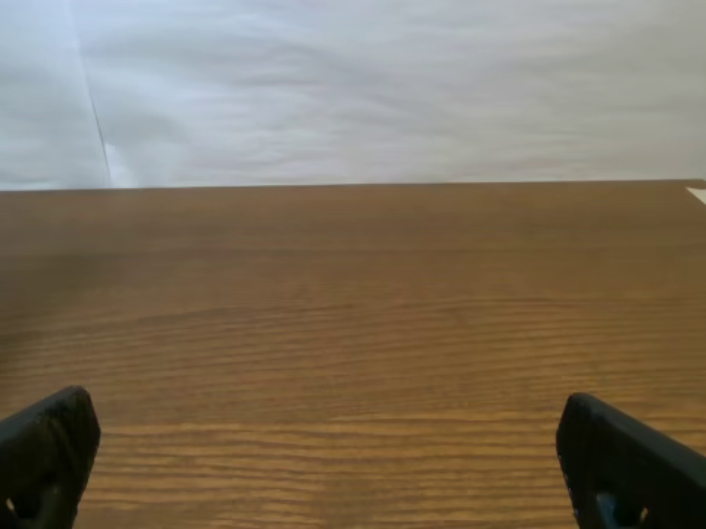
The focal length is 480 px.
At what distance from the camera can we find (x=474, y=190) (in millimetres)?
626

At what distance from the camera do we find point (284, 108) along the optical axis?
1.881 ft

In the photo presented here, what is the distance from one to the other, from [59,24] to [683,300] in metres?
0.68

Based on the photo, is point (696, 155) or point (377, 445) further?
point (696, 155)

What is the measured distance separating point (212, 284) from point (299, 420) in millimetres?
177

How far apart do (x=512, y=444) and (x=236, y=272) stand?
0.912 ft

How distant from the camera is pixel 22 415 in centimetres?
7.8

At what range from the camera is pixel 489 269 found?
47.3 centimetres

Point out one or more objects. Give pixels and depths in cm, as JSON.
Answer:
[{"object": "white wall", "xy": [415, 88], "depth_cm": 57.5}]

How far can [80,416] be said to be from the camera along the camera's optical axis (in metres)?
0.09

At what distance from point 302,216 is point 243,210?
7.1 cm

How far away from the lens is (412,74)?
0.57 meters

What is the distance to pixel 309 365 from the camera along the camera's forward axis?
353mm

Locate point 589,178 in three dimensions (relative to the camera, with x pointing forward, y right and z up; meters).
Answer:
(0.662, 0.315, 0.115)

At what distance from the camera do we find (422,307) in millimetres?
417

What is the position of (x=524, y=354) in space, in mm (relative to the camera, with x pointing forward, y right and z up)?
(372, 130, -69)

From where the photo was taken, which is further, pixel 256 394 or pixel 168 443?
pixel 256 394

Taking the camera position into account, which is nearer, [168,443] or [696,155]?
[168,443]
